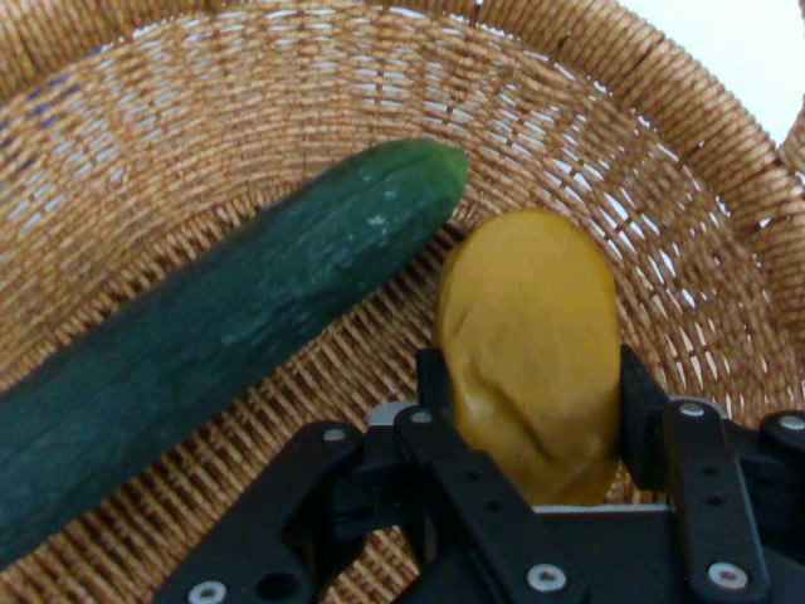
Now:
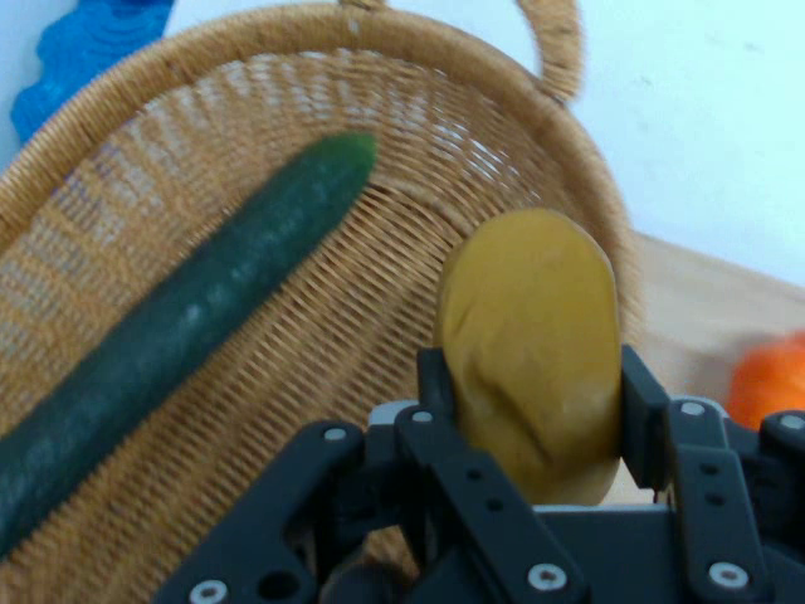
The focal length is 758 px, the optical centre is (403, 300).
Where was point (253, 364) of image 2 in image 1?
[220, 455]
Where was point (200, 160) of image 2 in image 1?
[198, 128]
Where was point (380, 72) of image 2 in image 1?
[503, 64]
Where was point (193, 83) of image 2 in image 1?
[215, 14]
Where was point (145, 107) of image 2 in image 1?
[132, 33]
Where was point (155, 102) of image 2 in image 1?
[150, 29]
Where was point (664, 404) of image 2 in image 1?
on the gripper
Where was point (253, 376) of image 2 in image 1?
[216, 475]
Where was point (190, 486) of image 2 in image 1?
out of view
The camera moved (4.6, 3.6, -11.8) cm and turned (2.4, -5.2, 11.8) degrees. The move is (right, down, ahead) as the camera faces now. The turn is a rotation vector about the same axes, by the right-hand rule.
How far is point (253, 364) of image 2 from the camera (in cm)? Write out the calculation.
Match in image 1: (220, 455)
Lens distortion: small
With the camera's turn undone = (220, 455) rotated by (-2.4, 5.2, -11.8) degrees = (328, 513)
Parallax in y = 513 - 364 = 149 px
Pixels from centre = 513 - 300 = 213 px
Depth = (focal length * move down - pixels from centre * move ahead) / parallax = (758 * 3.6 - 213 * (-11.8)) / 149 = (2728.8 - (-2513.4)) / 149 = 5242.2 / 149 = 35.2 cm
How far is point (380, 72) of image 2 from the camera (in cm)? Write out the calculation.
Match in image 1: (503, 64)
Lens distortion: small
With the camera's turn undone = (503, 64) rotated by (-2.4, 5.2, -11.8) degrees = (524, 73)
Parallax in x = 524 - 380 = 144 px
Pixels from centre = 524 - 403 = 121 px
Depth = (focal length * move right - pixels from centre * move ahead) / parallax = (758 * 4.6 - 121 * (-11.8)) / 144 = (3486.8 - (-1427.8)) / 144 = 4914.6 / 144 = 34.1 cm
